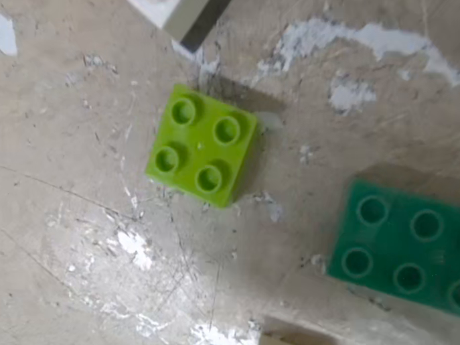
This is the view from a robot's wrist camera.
The estimated width of the loose lime green brick is 3.2 centimeters.
Along the camera's viewing axis, the loose lime green brick is 15.5 centimeters out.
